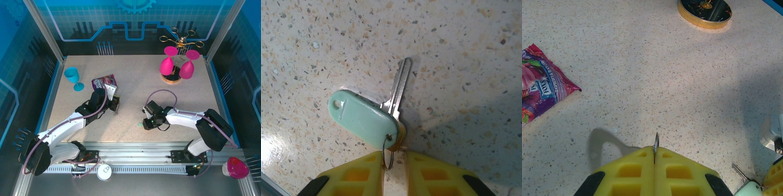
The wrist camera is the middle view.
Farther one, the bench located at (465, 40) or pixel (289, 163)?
Pixel (289, 163)
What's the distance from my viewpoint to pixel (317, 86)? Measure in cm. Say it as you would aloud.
Ten centimetres
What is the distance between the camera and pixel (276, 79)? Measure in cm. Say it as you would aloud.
Eleven centimetres
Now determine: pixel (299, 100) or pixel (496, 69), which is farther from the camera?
Pixel (299, 100)
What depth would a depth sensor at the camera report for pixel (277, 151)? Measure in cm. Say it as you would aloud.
Thirteen centimetres
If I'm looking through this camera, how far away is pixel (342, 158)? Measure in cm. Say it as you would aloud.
Eleven centimetres
